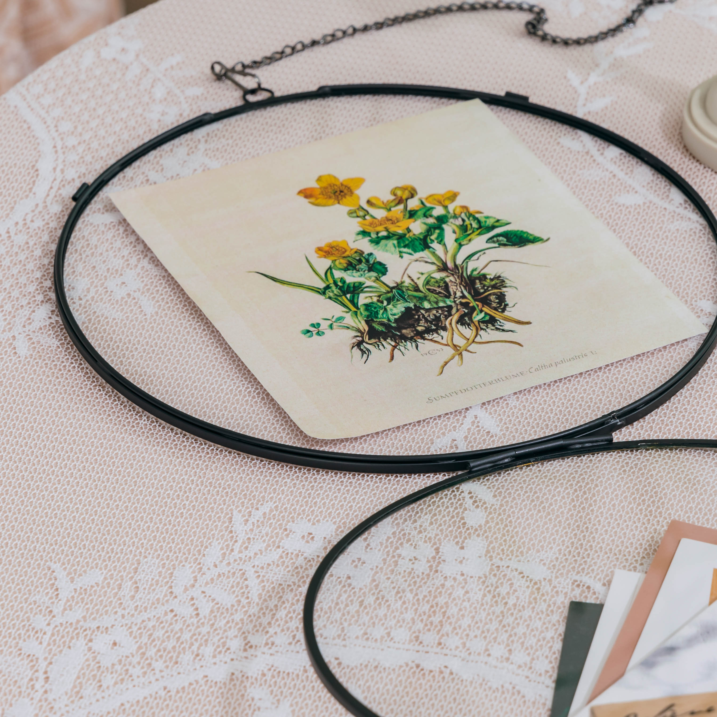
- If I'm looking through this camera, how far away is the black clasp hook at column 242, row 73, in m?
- 0.340 m
